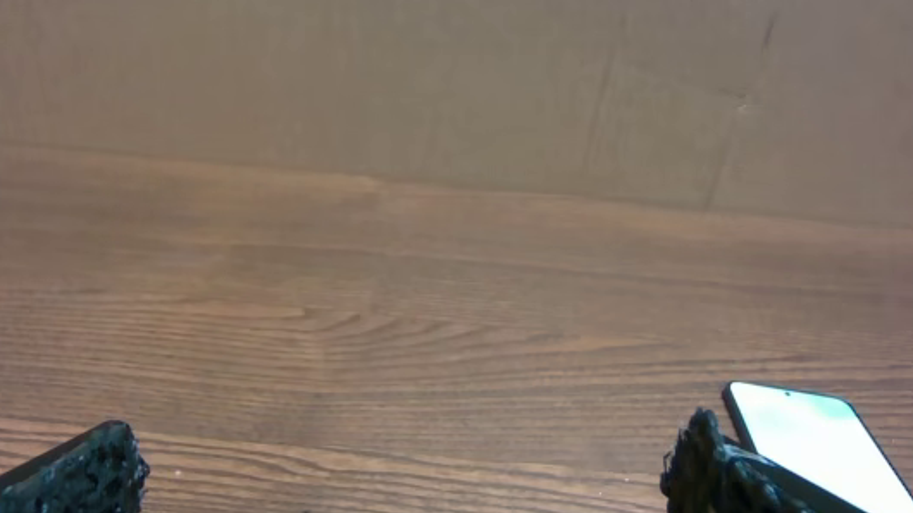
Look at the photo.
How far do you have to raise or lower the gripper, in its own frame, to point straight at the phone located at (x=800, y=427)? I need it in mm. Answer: down 162
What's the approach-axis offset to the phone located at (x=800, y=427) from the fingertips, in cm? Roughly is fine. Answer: 18
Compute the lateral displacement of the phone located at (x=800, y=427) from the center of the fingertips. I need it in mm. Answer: right 226
